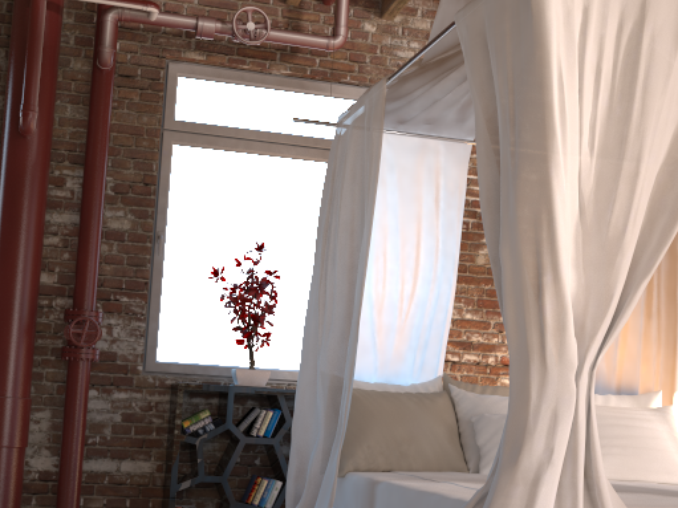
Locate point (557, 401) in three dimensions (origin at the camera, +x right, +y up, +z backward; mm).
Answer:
(624, -418, -3286)

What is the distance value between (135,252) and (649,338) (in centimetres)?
282

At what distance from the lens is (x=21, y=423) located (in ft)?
19.7

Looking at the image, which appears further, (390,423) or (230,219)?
(230,219)

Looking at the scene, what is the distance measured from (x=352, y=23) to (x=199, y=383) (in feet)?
7.71

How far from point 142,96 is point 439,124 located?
191cm

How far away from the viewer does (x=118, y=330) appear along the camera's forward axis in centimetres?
647

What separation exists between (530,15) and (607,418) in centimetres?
263

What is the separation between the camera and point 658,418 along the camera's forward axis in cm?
559

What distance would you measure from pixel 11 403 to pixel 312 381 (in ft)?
5.53

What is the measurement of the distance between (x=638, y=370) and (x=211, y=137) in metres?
2.75

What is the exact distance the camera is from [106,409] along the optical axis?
640cm

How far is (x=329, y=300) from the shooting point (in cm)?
519

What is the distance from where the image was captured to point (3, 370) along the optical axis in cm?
599

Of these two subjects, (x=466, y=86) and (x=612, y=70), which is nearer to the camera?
(x=612, y=70)

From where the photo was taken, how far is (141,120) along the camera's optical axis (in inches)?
261

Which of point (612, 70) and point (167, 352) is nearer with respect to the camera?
point (612, 70)

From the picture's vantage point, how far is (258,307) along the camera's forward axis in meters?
6.52

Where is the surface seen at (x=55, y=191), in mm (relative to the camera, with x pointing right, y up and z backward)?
(-1548, 337, -6465)

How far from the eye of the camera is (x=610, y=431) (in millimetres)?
5444

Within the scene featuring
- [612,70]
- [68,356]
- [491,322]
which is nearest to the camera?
[612,70]

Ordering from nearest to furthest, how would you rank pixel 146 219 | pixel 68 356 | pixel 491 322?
pixel 68 356 < pixel 146 219 < pixel 491 322

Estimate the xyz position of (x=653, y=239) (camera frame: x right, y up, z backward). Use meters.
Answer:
(0.94, 0.04, -3.49)
